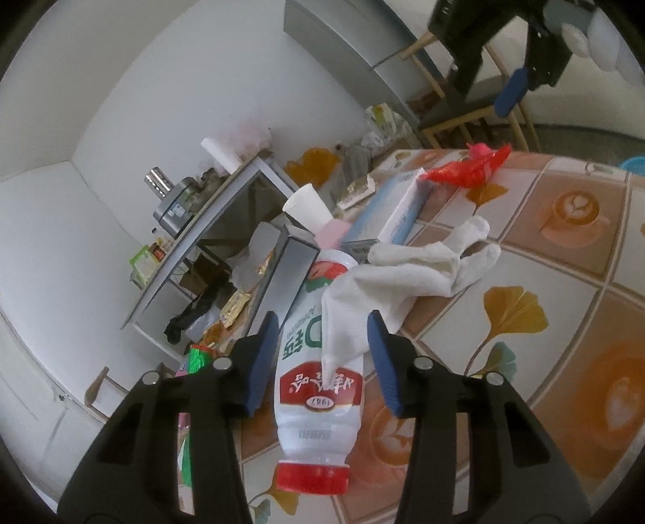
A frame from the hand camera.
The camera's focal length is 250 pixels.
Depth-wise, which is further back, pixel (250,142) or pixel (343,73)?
Pixel (343,73).
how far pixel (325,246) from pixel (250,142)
72.8 cm.
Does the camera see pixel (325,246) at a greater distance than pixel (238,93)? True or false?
False.
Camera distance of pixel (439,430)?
4.5 cm.
